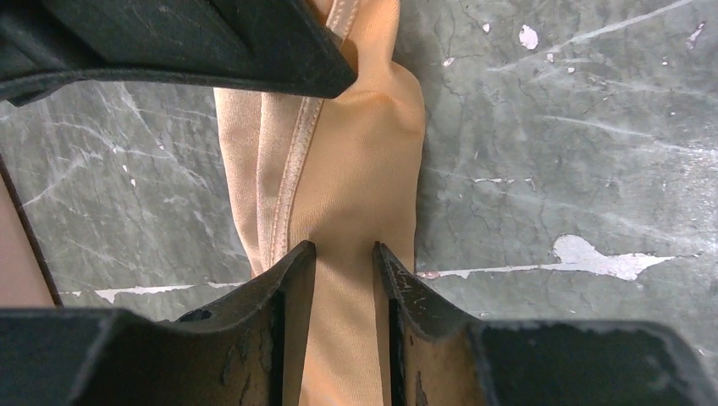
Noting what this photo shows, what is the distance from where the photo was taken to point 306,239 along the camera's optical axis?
15.2 centimetres

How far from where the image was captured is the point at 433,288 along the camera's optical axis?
15.9 centimetres

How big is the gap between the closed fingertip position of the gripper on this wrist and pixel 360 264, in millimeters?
13

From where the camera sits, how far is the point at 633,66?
11.8cm

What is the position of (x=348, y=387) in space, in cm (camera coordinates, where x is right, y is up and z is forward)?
(-0.4, -8.3, 16.6)

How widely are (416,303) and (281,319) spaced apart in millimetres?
32

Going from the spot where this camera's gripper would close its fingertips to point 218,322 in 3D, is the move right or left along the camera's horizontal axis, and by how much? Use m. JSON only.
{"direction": "left", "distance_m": 0.020}

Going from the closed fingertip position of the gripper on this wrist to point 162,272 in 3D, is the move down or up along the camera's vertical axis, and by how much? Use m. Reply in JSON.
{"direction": "down", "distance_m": 0.025}

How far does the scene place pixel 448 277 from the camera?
0.15 m

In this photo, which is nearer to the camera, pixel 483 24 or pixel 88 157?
pixel 483 24

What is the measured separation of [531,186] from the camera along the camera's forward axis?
13.7cm

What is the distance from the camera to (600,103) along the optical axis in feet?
0.41

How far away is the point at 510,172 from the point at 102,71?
13.5 centimetres

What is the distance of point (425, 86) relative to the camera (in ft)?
0.48

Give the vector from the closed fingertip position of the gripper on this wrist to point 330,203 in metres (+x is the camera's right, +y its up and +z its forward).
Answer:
(-0.005, 0.018, -0.002)

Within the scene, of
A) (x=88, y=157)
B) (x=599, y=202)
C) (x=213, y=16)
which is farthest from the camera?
(x=88, y=157)

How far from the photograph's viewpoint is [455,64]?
0.14 meters

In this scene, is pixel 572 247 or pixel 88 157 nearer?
pixel 572 247

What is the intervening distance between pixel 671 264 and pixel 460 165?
3.09 inches

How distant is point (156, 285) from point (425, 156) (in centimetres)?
19.2

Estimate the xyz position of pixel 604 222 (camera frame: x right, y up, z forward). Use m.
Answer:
(0.088, -0.006, 0.129)

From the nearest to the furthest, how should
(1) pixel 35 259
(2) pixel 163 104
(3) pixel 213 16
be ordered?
(3) pixel 213 16 → (2) pixel 163 104 → (1) pixel 35 259

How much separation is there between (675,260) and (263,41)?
0.15 meters

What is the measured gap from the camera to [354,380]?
0.542ft

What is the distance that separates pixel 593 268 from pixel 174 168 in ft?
0.69

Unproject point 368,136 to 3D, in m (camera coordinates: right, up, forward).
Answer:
(0.004, 0.027, 0.142)

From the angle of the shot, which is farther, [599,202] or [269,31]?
[599,202]
